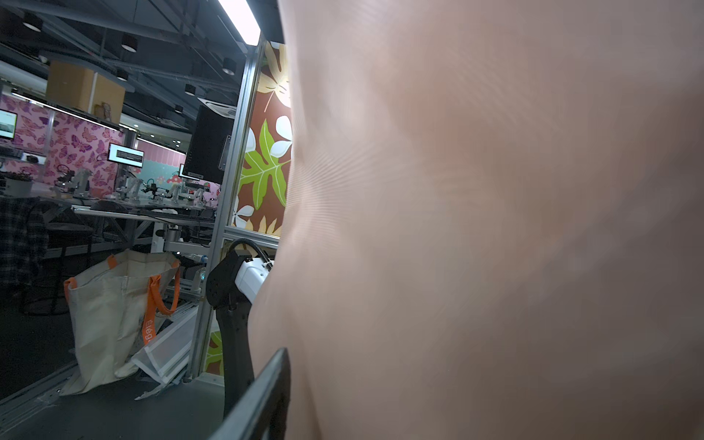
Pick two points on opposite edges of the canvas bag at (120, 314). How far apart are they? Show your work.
Actual span ≈ 33.8 cm
Edges: (119, 378), (122, 252)
Apparent span = √((122 − 119)² + (378 − 252)²) = 126 px
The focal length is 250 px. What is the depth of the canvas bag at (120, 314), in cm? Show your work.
Depth = focal length × actual span / apparent span = 250 × 33.8 / 126 = 67.1 cm
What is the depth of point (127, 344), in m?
0.635
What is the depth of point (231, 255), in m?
0.449
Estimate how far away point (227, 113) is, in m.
0.750
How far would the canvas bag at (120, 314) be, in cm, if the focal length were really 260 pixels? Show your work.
Depth = focal length × actual span / apparent span = 260 × 33.8 / 126 = 69.7 cm
